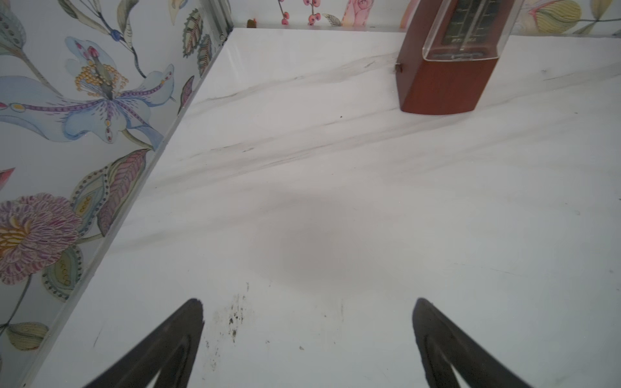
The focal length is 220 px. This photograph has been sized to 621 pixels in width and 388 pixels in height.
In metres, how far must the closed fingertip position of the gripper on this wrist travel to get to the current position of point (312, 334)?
0.124

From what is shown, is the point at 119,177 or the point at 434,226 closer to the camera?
the point at 434,226

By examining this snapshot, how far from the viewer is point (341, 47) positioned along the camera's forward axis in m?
0.366

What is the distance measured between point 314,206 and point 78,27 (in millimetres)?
337

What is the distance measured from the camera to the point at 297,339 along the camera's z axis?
19.5 centimetres

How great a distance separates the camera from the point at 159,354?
6.9cm

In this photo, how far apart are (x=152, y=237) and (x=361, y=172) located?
25.5 cm

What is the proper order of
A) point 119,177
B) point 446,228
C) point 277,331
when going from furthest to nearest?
point 119,177 → point 446,228 → point 277,331

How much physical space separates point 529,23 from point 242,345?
23.47 inches

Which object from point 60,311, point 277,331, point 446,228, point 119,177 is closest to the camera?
point 277,331

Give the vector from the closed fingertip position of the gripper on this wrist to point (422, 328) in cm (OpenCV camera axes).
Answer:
(4.7, 0.2, -0.7)

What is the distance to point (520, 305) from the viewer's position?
0.189m

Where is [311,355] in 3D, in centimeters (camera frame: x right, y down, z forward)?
(0.4, 13.6, 18.9)

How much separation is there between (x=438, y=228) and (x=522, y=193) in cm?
9.9

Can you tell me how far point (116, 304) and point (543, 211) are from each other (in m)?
0.447

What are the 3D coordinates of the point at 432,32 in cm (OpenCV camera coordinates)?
(13.2, -15.4, 22.9)

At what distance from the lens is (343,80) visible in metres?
0.332

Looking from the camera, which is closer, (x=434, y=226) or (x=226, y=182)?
(x=434, y=226)

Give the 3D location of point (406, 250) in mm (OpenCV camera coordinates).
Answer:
(100, 57, 218)

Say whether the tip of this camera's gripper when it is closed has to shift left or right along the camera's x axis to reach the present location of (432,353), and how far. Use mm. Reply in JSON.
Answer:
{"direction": "right", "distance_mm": 48}

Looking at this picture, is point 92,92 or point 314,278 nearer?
point 314,278

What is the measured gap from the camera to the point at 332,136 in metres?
0.289

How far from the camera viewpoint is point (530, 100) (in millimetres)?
282

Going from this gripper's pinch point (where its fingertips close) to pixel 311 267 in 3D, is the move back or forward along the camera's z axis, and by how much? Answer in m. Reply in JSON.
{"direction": "forward", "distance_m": 0.126}

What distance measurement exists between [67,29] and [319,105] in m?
0.302

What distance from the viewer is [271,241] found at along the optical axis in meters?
0.236

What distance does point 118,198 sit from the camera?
325 mm
